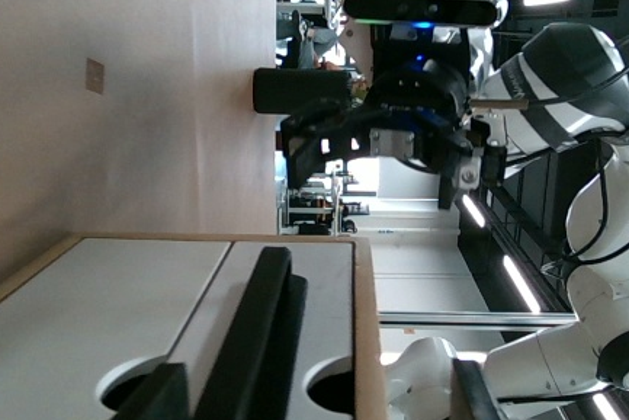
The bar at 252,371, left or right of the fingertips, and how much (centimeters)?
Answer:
left: 2.4 centimeters
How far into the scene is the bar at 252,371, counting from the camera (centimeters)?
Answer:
18.3 centimeters
